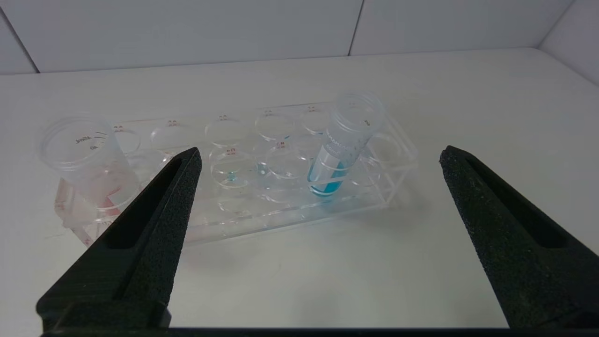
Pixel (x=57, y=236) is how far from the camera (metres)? 0.237 m
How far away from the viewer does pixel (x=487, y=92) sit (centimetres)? 45.6 cm
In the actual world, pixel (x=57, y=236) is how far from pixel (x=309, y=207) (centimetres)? 20.6 cm
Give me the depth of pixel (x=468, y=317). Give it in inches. 9.4 in
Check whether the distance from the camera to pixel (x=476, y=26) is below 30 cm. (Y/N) N
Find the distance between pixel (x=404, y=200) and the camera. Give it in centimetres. 30.4 cm
